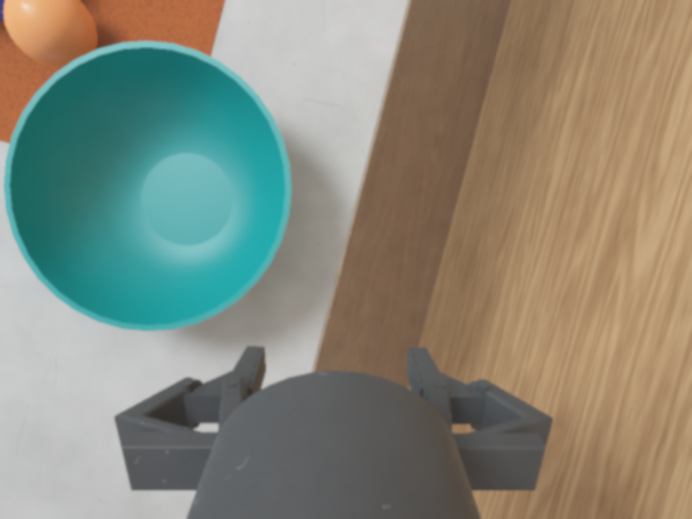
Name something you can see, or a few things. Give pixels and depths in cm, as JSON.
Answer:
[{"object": "bowl", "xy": [147, 185], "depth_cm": 24.7}, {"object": "ball", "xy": [52, 30], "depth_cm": 21.2}]

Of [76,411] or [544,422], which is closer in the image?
[544,422]

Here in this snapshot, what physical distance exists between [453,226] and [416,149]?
19.6 centimetres

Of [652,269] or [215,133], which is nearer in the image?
[215,133]

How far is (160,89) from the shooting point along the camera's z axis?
0.22 m

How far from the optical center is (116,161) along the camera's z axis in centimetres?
24.0

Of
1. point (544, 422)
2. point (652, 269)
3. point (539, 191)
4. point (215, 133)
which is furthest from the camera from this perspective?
point (539, 191)

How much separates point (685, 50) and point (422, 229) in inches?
24.57

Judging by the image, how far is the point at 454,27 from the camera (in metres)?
0.91

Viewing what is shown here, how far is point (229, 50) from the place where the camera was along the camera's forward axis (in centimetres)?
24.8

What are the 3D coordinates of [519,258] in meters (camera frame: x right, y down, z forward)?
(0.221, -0.001, 0.508)

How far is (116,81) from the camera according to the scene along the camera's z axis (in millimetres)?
213

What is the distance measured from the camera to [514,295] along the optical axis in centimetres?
49.6

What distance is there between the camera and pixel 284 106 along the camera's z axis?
24.9 cm

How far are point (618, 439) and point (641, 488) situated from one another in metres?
0.03

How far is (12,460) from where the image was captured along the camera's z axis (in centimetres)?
25.7

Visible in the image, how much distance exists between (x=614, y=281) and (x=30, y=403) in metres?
0.43

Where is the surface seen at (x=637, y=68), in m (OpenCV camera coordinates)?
(0.267, -0.175, 0.365)
